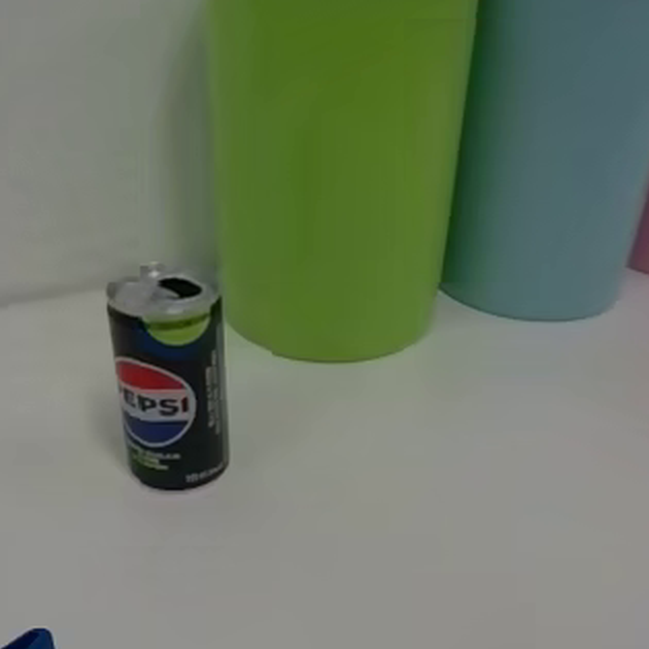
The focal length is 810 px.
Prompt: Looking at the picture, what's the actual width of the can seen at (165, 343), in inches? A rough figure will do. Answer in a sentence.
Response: A grasp on the can seen at (165, 343) requires a jaw opening of about 2 inches.

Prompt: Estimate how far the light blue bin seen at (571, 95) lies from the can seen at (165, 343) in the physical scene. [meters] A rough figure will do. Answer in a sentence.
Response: The distance separating the can seen at (165, 343) and the light blue bin seen at (571, 95) is roughly 0.30 meters.

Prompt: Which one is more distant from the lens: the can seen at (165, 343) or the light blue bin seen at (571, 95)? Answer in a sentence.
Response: Seen from the camera, of the can seen at (165, 343) and the light blue bin seen at (571, 95) the further one is the light blue bin.

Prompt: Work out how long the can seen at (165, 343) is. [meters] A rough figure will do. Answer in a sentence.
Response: End to end, the can seen at (165, 343) spans about 0.11 meters.

